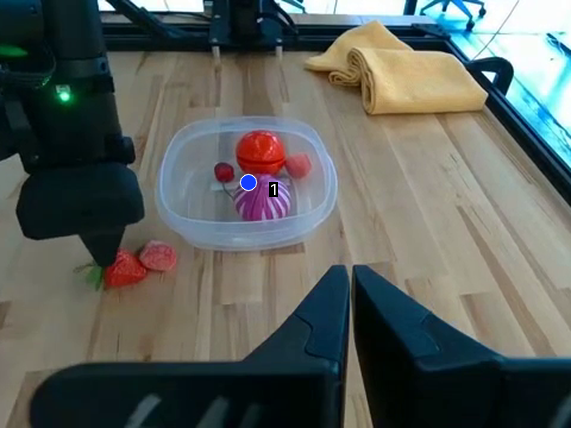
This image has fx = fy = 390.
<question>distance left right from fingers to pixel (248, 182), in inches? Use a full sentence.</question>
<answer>The lateral shift required before the jaws line up with pixel (248, 182) is 3.2 inches left.</answer>
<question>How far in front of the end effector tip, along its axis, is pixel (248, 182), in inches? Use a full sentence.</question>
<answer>Depth-wise, along the approach, pixel (248, 182) lies in front of the fingers by 11.4 inches.</answer>
